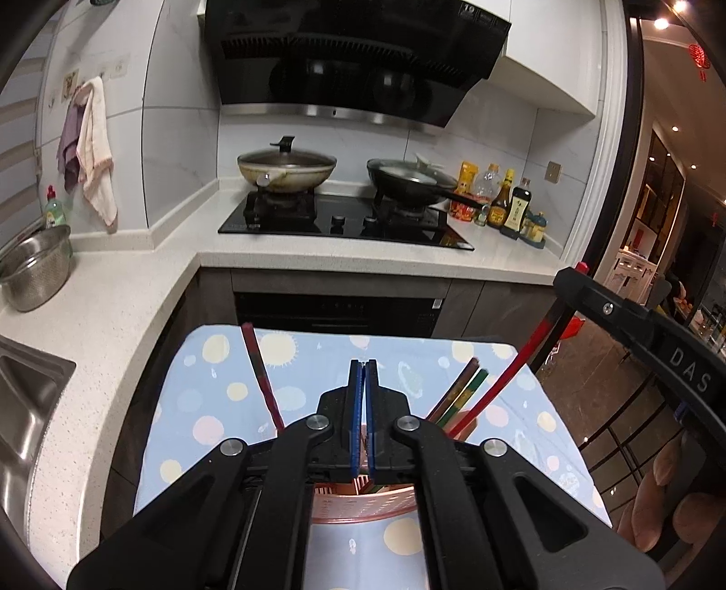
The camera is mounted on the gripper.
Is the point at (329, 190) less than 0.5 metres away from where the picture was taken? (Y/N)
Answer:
N
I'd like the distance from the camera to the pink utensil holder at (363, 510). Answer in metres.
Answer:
0.21
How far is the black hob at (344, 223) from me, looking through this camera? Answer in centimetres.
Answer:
77
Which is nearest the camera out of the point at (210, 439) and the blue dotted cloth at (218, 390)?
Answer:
point at (210, 439)
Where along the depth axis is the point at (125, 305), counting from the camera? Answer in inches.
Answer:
15
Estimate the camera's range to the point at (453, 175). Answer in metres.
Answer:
1.16
